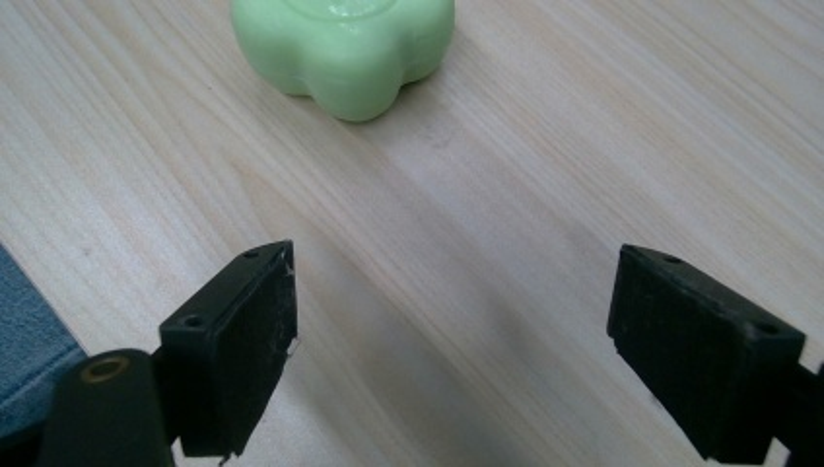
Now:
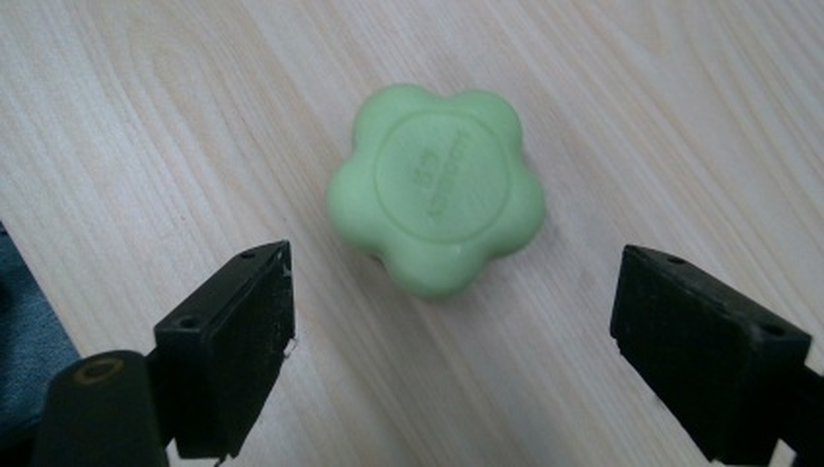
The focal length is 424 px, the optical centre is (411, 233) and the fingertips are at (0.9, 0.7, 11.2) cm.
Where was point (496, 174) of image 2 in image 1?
out of view
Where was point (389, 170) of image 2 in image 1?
out of view
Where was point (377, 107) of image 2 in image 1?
out of view
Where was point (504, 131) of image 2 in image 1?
out of view
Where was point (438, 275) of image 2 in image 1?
[350, 54]
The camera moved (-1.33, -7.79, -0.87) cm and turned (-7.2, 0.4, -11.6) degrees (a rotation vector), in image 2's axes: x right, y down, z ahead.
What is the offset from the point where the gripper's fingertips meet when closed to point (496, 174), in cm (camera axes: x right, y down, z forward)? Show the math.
In image 1: out of view, so can't triangulate
Depth by eye ~ 11.9 cm
Right of the camera = (x - centre x) * depth / focal length = (496 - 411) * 11.9 / 424 = 2.4 cm
Down from the camera = (y - centre y) * depth / focal length = (174 - 233) * 11.9 / 424 = -1.7 cm
From the fingertips = (right, down, depth) - fingertips = (2.4, -1.7, 11.9) - (0.9, 0.7, 11.2) = (1.5, -2.4, 0.7) cm
Would closing now pinch that exact spot? no
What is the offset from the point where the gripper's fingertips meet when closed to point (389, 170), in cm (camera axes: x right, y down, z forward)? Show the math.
In image 1: out of view, so can't triangulate
Depth by eye ~ 11.9 cm
Right of the camera = (x - centre x) * depth / focal length = (389 - 411) * 11.9 / 424 = -0.6 cm
Down from the camera = (y - centre y) * depth / focal length = (170 - 233) * 11.9 / 424 = -1.8 cm
From the fingertips = (right, down, depth) - fingertips = (-0.6, -1.8, 11.9) - (0.9, 0.7, 11.2) = (-1.5, -2.5, 0.7) cm
Would closing now pinch that exact spot? no
